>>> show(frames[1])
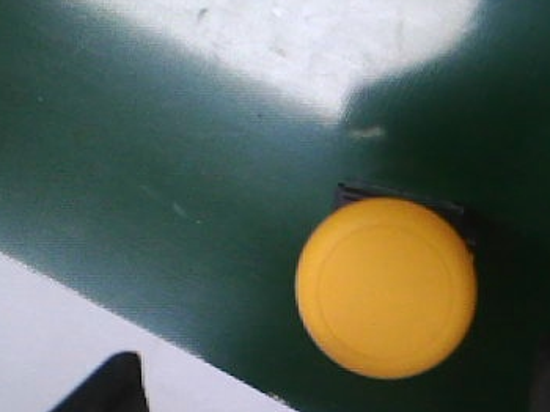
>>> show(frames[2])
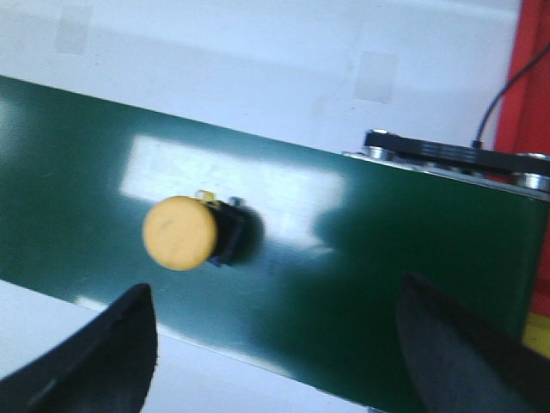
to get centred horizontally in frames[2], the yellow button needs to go right.
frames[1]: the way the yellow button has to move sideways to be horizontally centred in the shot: left.
